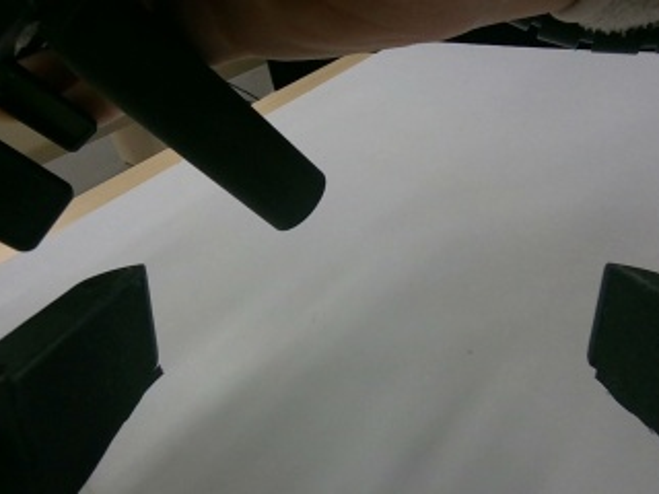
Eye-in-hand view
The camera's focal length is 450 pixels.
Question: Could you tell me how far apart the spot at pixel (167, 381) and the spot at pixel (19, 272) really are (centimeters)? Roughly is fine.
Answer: 20 cm

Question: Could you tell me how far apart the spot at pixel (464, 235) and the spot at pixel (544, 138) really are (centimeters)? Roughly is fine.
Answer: 16 cm

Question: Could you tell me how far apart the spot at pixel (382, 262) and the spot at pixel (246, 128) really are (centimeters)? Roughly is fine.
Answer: 19 cm

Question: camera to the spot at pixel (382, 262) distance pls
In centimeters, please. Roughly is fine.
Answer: 30 cm

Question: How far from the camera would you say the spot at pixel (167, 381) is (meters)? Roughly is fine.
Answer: 0.25 m

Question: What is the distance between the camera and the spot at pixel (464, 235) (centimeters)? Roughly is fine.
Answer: 31 cm

